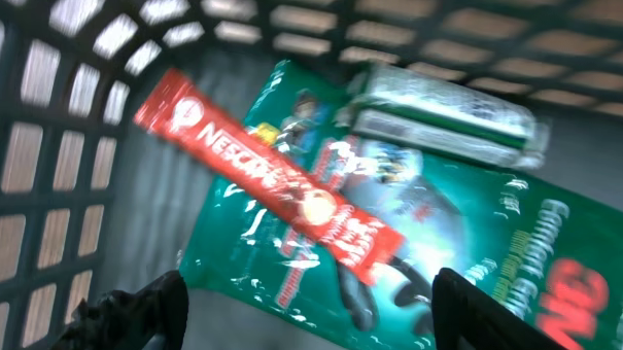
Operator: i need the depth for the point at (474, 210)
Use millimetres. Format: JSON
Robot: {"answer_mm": 190}
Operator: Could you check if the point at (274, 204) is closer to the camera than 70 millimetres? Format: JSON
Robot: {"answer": false}
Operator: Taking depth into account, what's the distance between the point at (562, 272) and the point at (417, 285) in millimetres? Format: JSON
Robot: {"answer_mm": 87}
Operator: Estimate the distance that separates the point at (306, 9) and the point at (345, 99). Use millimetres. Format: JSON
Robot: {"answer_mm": 55}
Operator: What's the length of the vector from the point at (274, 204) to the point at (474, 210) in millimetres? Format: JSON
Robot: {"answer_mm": 114}
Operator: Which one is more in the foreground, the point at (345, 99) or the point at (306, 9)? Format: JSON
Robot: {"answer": "point at (306, 9)"}
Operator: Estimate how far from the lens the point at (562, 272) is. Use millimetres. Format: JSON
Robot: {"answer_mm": 193}
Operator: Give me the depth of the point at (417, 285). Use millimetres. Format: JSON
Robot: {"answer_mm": 187}
